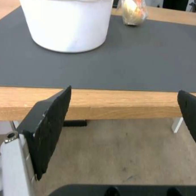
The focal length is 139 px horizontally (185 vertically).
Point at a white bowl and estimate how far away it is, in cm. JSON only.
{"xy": [68, 20], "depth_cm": 25.9}
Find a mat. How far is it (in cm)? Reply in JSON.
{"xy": [136, 58], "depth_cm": 33.6}
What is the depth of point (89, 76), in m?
0.264
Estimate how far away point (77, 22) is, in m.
0.267
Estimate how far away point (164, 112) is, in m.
0.246
